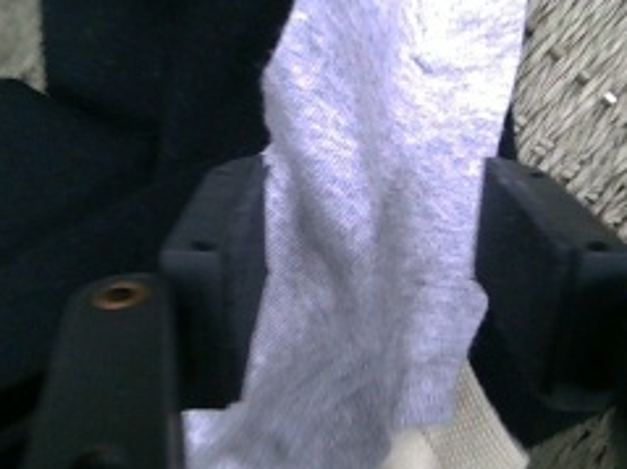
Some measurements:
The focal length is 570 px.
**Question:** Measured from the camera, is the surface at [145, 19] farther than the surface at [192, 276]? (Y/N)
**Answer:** Y

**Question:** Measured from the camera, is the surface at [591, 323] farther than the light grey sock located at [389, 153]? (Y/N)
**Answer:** N

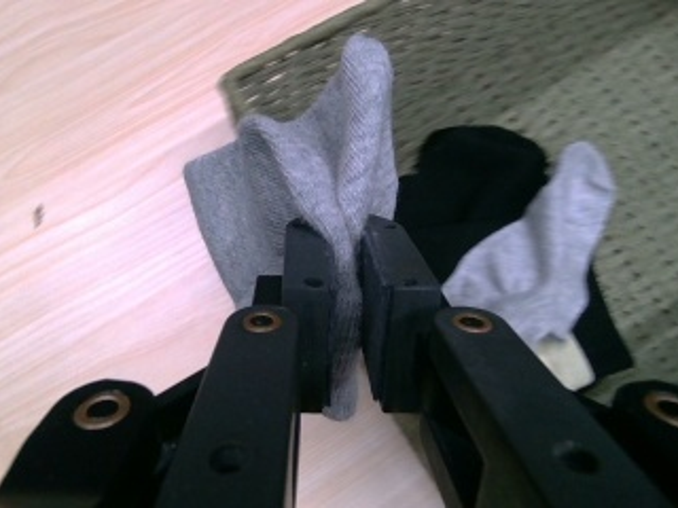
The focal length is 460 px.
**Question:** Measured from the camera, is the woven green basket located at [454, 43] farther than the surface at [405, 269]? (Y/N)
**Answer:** Y

